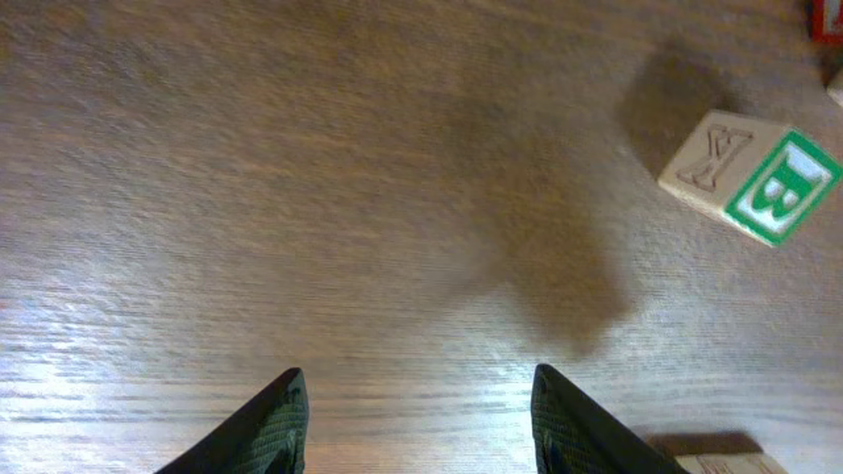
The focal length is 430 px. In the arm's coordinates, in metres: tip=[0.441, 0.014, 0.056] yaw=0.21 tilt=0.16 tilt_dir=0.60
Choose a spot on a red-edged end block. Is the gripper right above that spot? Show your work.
Red-edged end block: at (821, 32)
Spot straight below the gripper: (394, 263)
Gap right in the image ≈ 0.138 m
Gap up in the image ≈ 0.078 m
Image right, in the arm's axes = (cos(yaw), sin(yaw)) = (cos(0.21), sin(0.21)) = (0.978, 0.208)
Image up, in the arm's axes = (-sin(yaw), cos(yaw)) = (-0.208, 0.978)
Move = gap right × image right + gap up × image up = 0.138 × (0.978, 0.208) + 0.078 × (-0.208, 0.978) = (0.119, 0.105) m
New position = tip + move = (0.441, 0.014) + (0.119, 0.105) = (0.560, 0.119) m
Length of the move = √(0.119² + 0.105²) = 0.159 m
Lined up (within 0.02 m)? 0.159 ≥ 0.02, so no
